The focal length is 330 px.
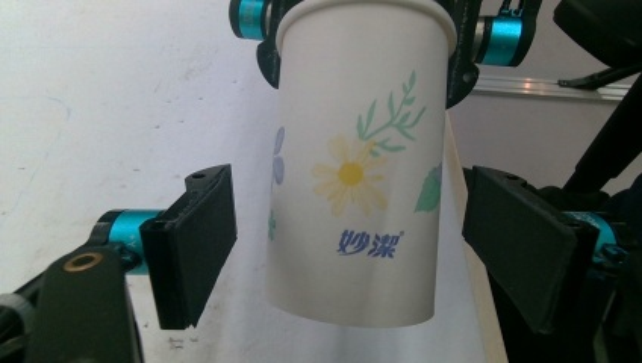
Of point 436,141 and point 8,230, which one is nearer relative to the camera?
point 436,141

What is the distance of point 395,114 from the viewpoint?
0.072 meters

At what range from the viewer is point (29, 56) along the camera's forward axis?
32.0 cm

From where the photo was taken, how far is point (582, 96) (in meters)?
1.043

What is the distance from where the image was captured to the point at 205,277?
86 millimetres

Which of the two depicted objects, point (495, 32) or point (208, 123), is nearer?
point (495, 32)

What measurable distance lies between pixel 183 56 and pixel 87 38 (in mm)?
116

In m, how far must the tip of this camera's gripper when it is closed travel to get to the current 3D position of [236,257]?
0.113

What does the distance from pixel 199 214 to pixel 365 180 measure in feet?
0.140

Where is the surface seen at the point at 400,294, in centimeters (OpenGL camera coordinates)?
(1.8, -2.5, -7.3)

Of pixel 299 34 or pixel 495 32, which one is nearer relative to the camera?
pixel 299 34

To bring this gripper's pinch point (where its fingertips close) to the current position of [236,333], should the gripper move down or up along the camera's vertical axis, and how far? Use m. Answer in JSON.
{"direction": "down", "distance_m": 0.075}

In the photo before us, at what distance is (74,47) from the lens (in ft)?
1.071

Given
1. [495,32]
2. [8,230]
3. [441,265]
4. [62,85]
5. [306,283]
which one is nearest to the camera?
[306,283]

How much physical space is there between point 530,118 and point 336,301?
1144 mm

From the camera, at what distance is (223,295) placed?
0.188 meters

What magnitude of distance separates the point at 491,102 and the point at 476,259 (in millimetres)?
1003

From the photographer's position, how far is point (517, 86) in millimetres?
1067

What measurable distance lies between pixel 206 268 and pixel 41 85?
0.325m

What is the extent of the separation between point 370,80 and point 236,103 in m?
0.221

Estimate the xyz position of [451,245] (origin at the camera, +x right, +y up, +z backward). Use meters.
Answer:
(0.080, -0.039, -0.201)

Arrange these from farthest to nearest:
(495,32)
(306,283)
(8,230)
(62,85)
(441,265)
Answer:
(62,85) > (8,230) > (441,265) > (495,32) > (306,283)

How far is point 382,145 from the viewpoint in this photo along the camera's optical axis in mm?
72

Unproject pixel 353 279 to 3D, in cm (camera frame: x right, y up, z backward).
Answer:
(0.7, -2.1, -7.1)

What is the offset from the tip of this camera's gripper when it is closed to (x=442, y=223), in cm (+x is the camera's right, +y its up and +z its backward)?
(6.8, -1.9, -9.6)

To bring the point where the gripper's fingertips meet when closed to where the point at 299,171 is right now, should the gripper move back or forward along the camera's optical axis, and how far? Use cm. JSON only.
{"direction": "back", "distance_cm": 3.8}

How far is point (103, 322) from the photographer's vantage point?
5.1cm
